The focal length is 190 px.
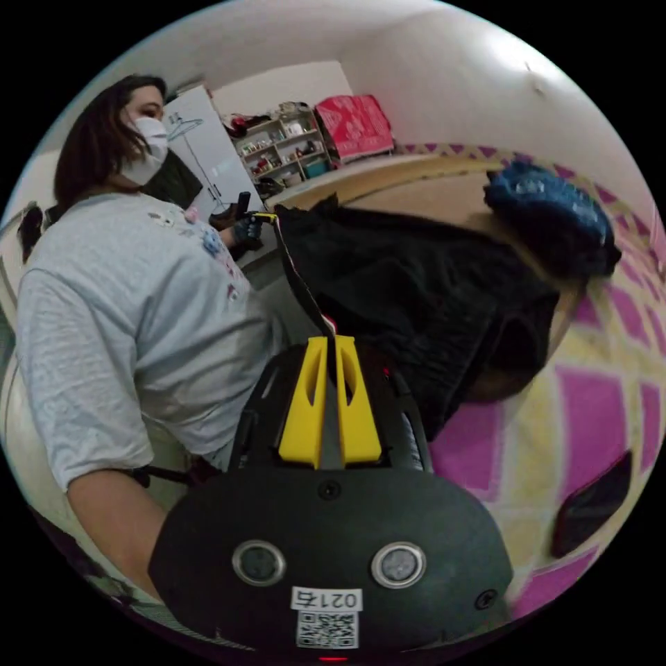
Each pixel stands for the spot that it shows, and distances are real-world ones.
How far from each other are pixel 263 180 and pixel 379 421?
109.06 inches

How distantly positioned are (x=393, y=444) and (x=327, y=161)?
3.259 meters

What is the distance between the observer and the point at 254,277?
225.2cm

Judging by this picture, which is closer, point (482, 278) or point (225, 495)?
point (225, 495)

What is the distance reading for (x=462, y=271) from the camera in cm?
27.4

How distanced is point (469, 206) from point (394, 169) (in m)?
1.077

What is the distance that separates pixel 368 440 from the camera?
0.206 ft

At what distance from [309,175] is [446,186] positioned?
2363 mm

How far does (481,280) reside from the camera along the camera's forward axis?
0.247 m

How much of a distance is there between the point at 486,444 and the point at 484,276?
0.803 ft

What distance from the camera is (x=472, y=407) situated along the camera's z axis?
7.24 inches

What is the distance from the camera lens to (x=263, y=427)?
0.066 m

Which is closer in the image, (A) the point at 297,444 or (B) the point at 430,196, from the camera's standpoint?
(A) the point at 297,444

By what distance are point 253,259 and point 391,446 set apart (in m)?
2.844

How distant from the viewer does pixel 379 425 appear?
68 mm

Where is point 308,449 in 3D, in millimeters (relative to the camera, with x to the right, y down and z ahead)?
(-9, 38, 60)

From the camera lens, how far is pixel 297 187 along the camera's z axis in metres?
1.796

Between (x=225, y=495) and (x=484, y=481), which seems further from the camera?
(x=484, y=481)

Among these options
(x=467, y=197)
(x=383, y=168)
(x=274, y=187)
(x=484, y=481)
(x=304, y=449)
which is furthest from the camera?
(x=274, y=187)

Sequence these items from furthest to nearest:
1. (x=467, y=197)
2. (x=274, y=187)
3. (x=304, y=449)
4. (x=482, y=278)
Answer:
1. (x=274, y=187)
2. (x=467, y=197)
3. (x=482, y=278)
4. (x=304, y=449)

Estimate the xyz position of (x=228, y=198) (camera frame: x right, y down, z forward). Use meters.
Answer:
(-1.249, -1.636, 1.752)

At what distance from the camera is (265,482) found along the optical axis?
4.5cm

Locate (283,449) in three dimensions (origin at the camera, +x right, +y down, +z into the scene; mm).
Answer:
(-18, 38, 60)
